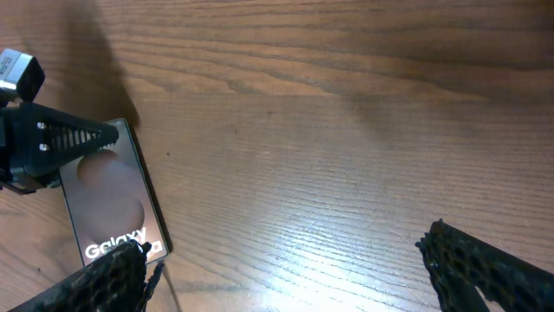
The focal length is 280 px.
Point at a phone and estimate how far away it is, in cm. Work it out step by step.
Pixel: (106, 191)
Edge pixels: (68, 209), (147, 186)
Size in pixels = sqrt((147 - 68)^2 + (209 - 186)^2) = 82 px
True size ≈ 8.4 cm
Depth = focal length * true size / size in pixels = 280 * 8.4 / 82 = 28.7 cm
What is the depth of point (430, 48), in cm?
20.5
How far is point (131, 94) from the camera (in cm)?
32.3
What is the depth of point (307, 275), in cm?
23.8
